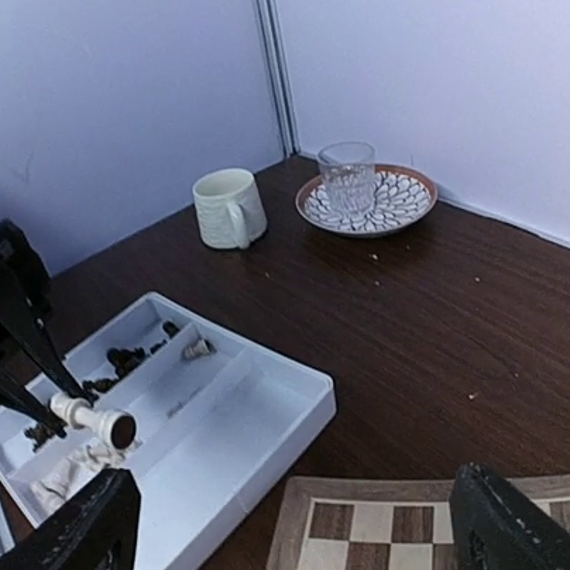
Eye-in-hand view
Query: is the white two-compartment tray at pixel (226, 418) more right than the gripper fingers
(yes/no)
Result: no
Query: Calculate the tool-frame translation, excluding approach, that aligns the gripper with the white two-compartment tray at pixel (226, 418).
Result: Move the gripper 6.0 cm to the left and 23.7 cm down.
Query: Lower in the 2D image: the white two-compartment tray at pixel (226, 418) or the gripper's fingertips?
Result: The gripper's fingertips are lower in the 2D image.
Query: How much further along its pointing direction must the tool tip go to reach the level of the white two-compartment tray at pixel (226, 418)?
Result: 26.4 cm in the pointing direction.
